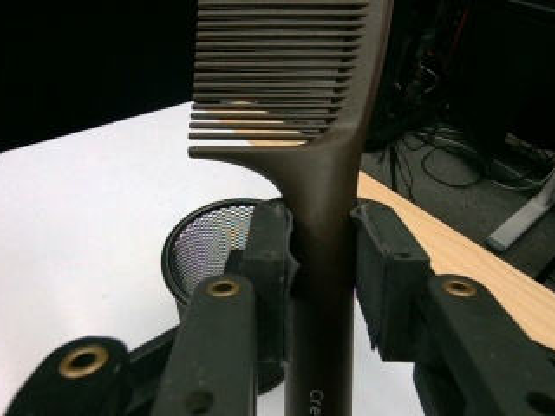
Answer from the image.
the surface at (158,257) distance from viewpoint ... 33.3 centimetres
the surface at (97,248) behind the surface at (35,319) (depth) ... 5.4 centimetres
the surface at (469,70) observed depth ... 163.9 centimetres
